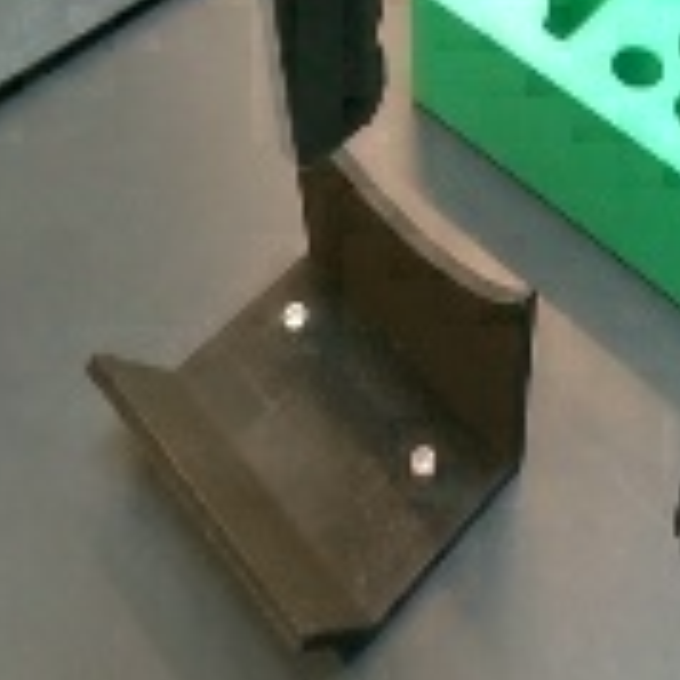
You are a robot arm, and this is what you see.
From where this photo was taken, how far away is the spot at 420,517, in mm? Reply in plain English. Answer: In camera coordinates, the spot at 420,517 has a depth of 321 millimetres.
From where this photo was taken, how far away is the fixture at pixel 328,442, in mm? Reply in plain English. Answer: In camera coordinates, the fixture at pixel 328,442 has a depth of 342 millimetres.
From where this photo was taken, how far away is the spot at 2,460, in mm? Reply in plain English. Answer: In camera coordinates, the spot at 2,460 has a depth of 363 millimetres.
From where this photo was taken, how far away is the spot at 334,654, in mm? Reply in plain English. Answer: In camera coordinates, the spot at 334,654 has a depth of 306 millimetres.
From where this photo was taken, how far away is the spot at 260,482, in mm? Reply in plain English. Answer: In camera coordinates, the spot at 260,482 has a depth of 335 millimetres.
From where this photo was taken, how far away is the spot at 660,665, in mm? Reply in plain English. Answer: In camera coordinates, the spot at 660,665 has a depth of 289 millimetres.
